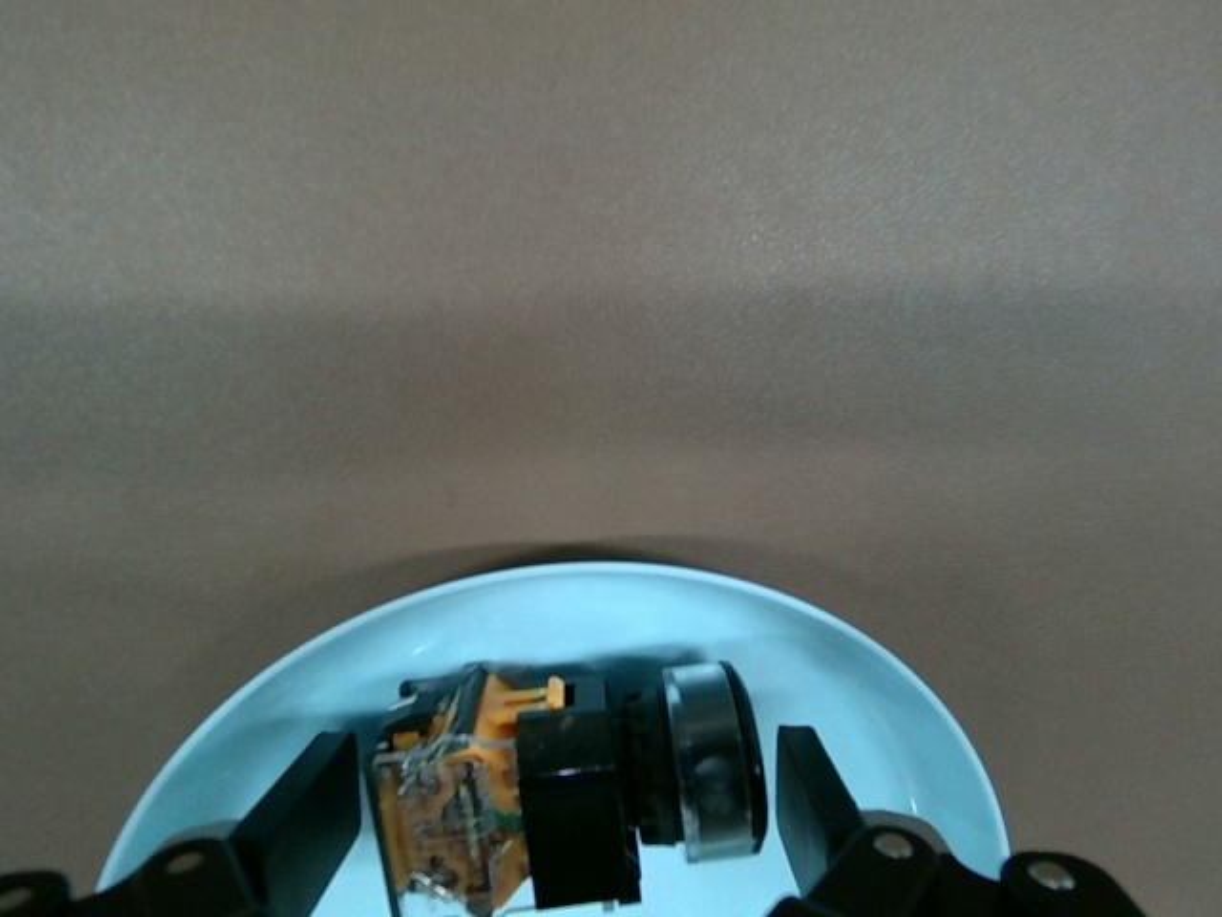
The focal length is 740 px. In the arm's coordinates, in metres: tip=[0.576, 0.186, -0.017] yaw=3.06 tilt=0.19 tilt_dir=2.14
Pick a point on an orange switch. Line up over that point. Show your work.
Orange switch: at (501, 803)
Going straight down, the gripper lands at: (570, 746)
Error right in the image ≈ -0.014 m
Error up in the image ≈ 0.014 m (as if seen from straight overhead; perspective puts the point's pixel below the landing spot)
Image right, in the arm's axes = (cos(yaw), sin(yaw)) = (cos(3.06), sin(3.06)) = (-0.997, 0.082)
Image up, in the arm's axes = (-sin(yaw), cos(yaw)) = (-0.082, -0.997)
Move = error right × image right + error up × image up = -0.014 × (-0.997, 0.082) + 0.014 × (-0.082, -0.997) = (0.013, -0.015) m
New position = tip + move = (0.576, 0.186) + (0.013, -0.015) = (0.589, 0.171) m
Length of the move = √(0.013² + (-0.015)²) = 0.01985 m
Lined up to begin with (within 0.02 m)? 0.01985 < 0.02, so yes
